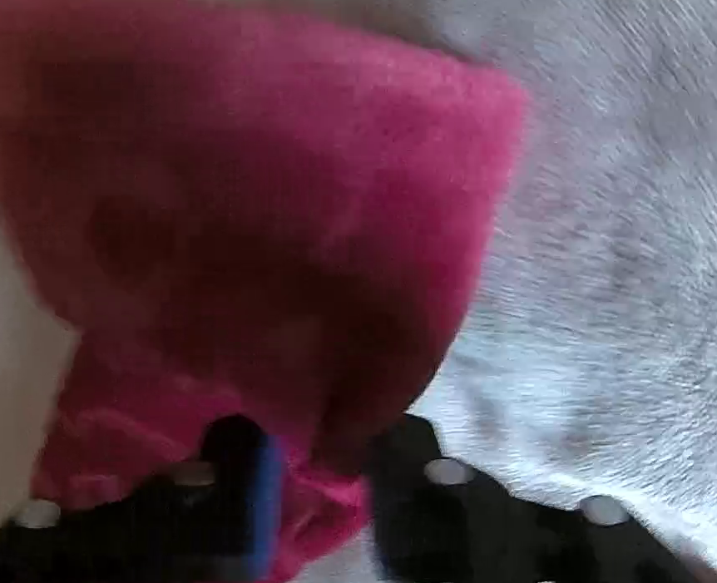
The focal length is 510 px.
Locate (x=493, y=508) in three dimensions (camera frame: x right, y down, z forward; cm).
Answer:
(2.2, 3.5, 7.4)

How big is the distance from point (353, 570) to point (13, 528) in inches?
4.83

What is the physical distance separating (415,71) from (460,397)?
0.266ft

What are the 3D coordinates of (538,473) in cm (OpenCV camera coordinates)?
(5.0, 5.1, 13.0)

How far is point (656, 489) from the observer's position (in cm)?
10.5

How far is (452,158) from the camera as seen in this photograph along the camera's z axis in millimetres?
98

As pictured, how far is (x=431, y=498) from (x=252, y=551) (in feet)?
0.10

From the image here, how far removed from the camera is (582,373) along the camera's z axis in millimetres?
105

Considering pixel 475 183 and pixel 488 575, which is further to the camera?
pixel 475 183

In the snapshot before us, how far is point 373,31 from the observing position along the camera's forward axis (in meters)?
0.10

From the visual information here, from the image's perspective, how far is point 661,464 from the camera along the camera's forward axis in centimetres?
10.2

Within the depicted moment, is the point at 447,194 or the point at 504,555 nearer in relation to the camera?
the point at 504,555

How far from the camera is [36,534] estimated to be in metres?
0.06

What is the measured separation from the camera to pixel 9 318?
207 millimetres

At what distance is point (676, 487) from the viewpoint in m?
0.10

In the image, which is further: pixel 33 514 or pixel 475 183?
pixel 475 183

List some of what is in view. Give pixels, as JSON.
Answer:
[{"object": "pants", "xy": [238, 186]}, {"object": "white blanket", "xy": [695, 120]}]

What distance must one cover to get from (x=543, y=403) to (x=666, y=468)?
3.7 centimetres
